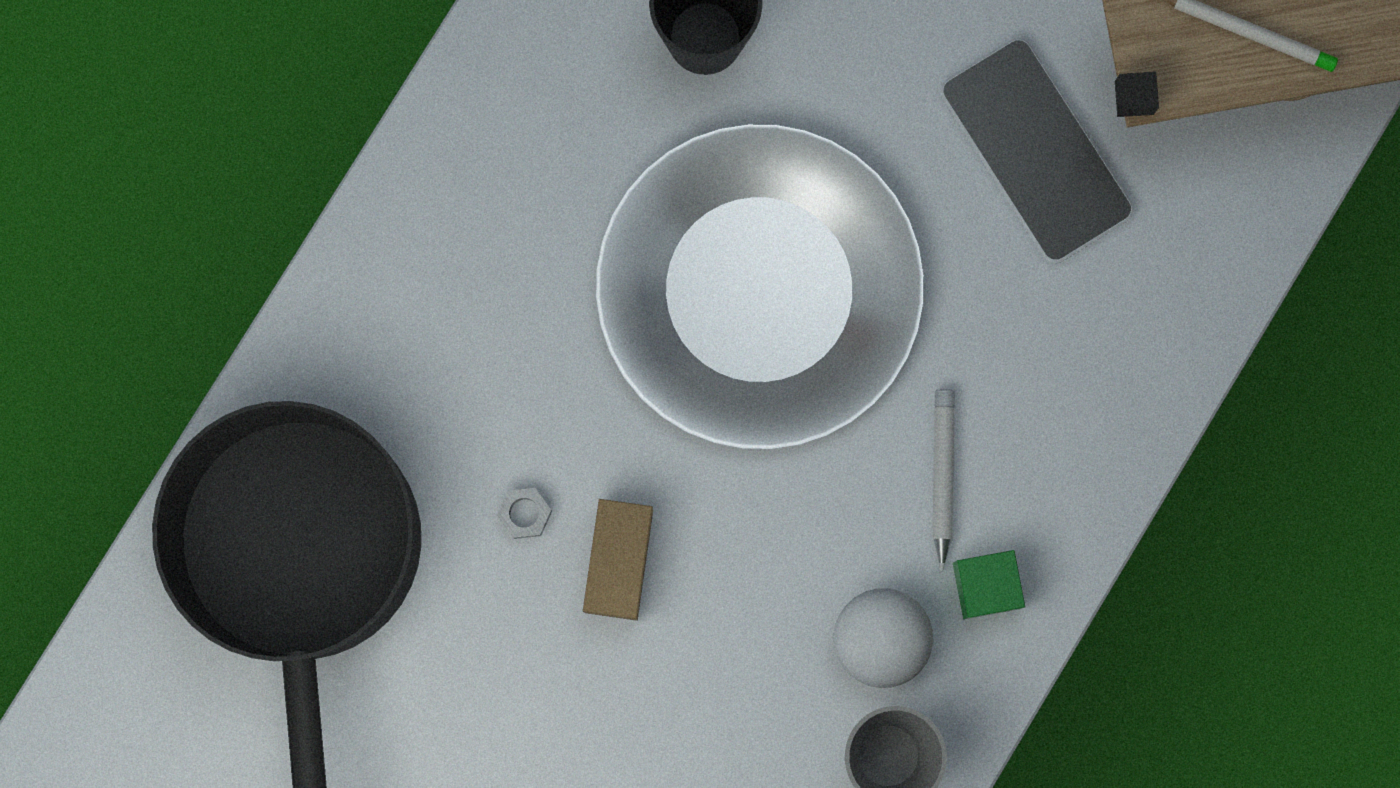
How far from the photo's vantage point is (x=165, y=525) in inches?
79.69

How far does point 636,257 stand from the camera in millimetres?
2099

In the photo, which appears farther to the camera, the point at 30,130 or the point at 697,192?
the point at 30,130

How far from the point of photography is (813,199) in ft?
6.918

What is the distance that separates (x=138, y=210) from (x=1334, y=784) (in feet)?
3.949

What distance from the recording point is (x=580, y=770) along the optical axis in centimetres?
207.4

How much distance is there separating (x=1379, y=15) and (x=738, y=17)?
0.431m

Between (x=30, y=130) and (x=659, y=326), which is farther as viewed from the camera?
(x=30, y=130)

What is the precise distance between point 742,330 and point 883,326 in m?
0.097

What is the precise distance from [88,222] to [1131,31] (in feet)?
3.788

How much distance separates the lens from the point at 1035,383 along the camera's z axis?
210.3 centimetres

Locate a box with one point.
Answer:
(618, 559)

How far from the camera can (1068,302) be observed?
2.109 meters

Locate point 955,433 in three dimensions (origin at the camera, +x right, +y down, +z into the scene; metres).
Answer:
(0.175, 0.027, 2.099)

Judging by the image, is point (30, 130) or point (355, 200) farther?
point (30, 130)

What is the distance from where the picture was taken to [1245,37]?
2023 mm

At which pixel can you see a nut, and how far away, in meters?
(510,503), 2.076 meters

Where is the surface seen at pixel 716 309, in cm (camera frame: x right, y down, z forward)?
(1.1, -5.8, 210.3)

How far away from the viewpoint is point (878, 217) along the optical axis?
209.9cm
